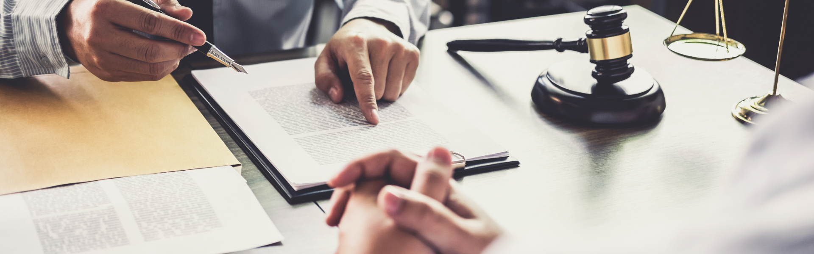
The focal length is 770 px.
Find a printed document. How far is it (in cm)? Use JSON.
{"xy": [329, 124], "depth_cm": 65.2}
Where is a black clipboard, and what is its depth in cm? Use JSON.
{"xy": [320, 189], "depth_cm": 55.2}
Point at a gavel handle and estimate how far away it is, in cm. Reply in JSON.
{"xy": [517, 45], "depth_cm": 80.8}
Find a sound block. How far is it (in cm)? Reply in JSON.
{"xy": [597, 96], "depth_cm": 66.7}
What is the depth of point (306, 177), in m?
0.556
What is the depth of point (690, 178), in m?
0.580
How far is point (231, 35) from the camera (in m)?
0.995
